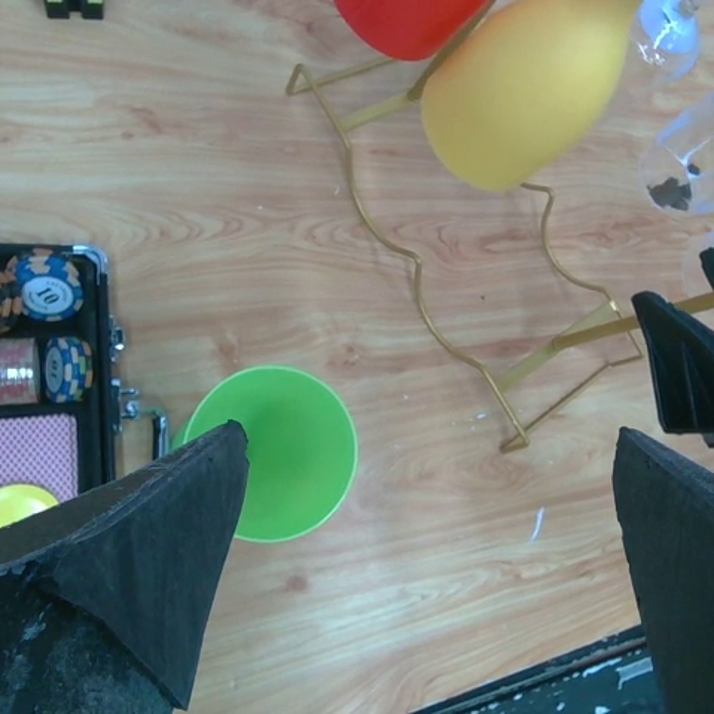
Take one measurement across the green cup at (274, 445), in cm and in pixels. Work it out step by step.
Actual span ≈ 8.3 cm
Edges: (229, 376), (324, 521)
Apparent span = sqrt((324 - 229)^2 + (521 - 376)^2) = 173 px
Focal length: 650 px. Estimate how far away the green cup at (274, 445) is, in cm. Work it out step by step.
Distance = focal length * actual span / apparent span = 650 * 8.3 / 173 = 31.2 cm
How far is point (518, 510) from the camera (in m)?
0.545
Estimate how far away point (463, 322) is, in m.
0.550
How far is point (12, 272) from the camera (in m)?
0.382
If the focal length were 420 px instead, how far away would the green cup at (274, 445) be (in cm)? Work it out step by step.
Distance = focal length * actual span / apparent span = 420 * 8.3 / 173 = 20.2 cm
